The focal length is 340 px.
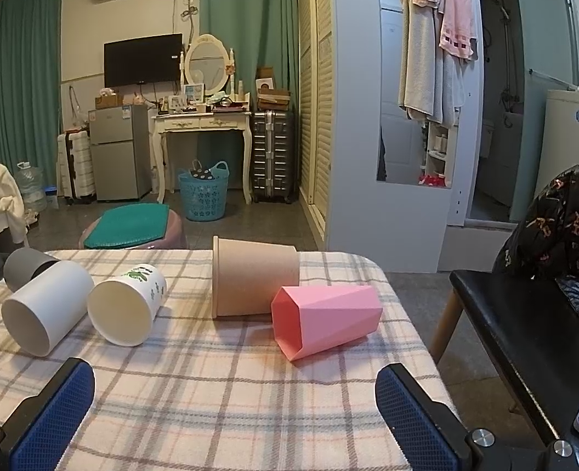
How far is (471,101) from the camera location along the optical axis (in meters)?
1.34

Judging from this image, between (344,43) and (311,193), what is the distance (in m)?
1.12

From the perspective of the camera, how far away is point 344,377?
0.913ft

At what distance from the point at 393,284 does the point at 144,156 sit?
2.25 metres

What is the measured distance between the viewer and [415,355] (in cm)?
30.8

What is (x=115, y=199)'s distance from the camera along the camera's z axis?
259.6 cm

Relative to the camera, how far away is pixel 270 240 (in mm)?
1939

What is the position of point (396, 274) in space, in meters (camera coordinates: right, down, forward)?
(0.532, 0.184, 1.612)

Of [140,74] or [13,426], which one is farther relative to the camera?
[140,74]

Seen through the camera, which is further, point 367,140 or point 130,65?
point 130,65

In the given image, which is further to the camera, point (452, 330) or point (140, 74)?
point (140, 74)

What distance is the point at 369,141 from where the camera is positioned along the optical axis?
1.37m

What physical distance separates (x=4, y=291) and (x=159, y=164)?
2239 millimetres

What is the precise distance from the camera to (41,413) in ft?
0.20

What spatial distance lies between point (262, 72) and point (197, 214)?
1.38m

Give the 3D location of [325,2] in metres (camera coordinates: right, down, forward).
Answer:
(0.247, -1.251, 1.505)

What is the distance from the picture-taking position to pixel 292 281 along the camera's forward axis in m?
0.34

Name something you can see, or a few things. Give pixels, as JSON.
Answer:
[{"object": "black chair", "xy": [566, 363]}]
